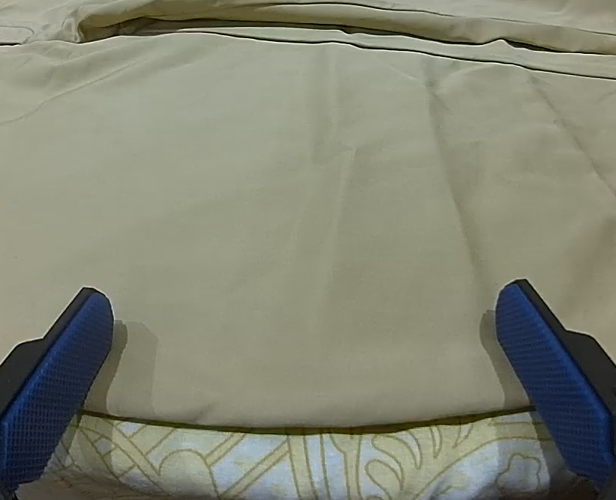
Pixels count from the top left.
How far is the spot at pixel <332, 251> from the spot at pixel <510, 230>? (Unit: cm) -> 5.8
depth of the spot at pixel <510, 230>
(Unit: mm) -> 137
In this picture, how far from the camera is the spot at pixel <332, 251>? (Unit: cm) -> 13.3
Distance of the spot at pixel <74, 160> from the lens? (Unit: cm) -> 16.4
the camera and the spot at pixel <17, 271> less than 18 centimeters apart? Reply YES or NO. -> YES
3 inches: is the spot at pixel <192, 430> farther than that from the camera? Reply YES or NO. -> YES
